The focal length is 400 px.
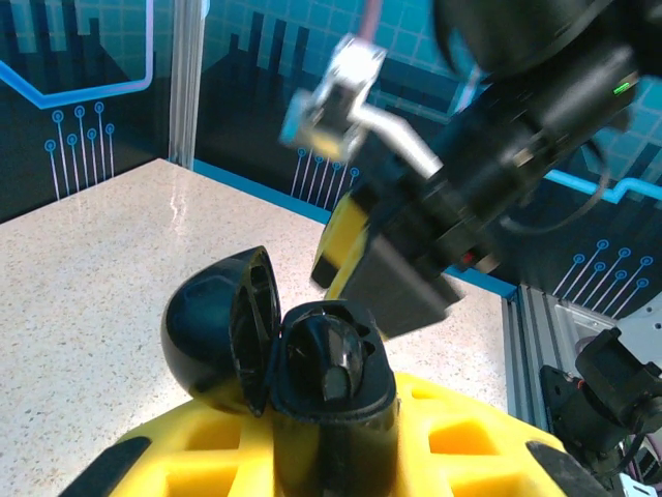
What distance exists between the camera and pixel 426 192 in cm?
18.0

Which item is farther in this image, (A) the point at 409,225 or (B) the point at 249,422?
(A) the point at 409,225

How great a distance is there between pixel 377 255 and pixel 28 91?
56.5 centimetres

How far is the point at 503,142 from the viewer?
0.198m

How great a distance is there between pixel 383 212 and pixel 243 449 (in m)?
0.151

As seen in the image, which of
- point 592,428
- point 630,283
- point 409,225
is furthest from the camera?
point 630,283

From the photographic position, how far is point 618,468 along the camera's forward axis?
0.442 m

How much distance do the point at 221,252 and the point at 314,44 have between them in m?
0.386

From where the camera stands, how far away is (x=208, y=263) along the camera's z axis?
580 millimetres

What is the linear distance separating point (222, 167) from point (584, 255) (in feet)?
2.345

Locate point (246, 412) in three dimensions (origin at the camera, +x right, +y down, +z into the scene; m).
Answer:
(-0.013, 0.026, 0.063)

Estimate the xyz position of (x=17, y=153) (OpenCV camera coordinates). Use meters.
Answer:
(-0.419, -0.126, 0.531)

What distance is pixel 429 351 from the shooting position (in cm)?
54.6

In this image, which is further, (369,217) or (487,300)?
(487,300)

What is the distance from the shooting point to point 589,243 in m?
0.683

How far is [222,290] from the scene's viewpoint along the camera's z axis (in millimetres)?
67

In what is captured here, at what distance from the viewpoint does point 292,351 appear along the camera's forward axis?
70 millimetres
